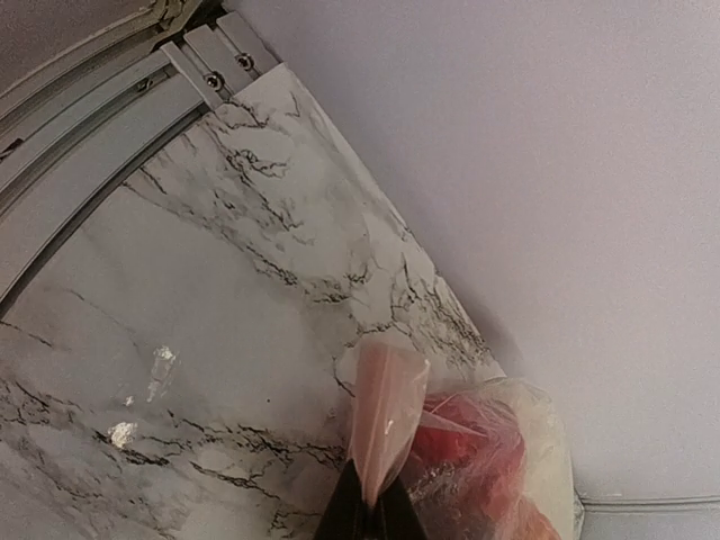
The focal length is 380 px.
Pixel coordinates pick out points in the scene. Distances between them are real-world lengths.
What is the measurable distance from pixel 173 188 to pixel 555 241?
0.24 metres

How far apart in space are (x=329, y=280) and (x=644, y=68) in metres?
0.21

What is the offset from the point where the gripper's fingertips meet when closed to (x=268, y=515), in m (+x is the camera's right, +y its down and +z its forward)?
(-0.046, 0.055, 0.053)

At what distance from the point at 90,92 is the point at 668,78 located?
28.7cm

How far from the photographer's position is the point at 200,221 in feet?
0.49

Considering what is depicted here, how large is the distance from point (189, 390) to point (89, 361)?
4.2cm

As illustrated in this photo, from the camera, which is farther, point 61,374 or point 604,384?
point 604,384

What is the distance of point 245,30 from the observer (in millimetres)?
191

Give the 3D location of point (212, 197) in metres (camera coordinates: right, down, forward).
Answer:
(-0.068, -0.035, 0.154)

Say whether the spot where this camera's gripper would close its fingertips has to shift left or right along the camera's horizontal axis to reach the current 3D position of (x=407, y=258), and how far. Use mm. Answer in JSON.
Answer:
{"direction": "right", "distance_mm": 27}

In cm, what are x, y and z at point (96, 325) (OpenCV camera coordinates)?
(-9.5, 1.7, 11.0)

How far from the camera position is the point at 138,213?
0.419ft

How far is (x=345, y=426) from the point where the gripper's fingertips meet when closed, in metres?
0.10

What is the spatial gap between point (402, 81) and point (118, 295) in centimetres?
18.4

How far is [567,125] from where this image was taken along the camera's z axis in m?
0.18

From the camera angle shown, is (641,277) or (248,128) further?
(641,277)

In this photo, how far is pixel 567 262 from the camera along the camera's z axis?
25.8cm

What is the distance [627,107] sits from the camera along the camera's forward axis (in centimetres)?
16.1

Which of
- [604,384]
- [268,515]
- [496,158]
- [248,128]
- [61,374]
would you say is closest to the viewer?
[61,374]

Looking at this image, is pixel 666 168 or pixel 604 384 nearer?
pixel 666 168

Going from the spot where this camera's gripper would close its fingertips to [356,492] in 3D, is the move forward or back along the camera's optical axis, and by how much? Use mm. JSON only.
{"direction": "back", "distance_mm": 18}

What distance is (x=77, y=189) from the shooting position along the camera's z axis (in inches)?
4.43

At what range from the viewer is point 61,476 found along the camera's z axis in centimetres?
8.7

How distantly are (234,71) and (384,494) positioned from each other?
20.9 centimetres

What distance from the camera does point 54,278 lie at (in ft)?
0.33

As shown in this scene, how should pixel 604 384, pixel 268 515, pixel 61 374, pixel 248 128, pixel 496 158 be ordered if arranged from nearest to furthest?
pixel 61 374 → pixel 268 515 → pixel 248 128 → pixel 496 158 → pixel 604 384

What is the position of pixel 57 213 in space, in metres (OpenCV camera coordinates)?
(-0.113, -0.024, 0.106)
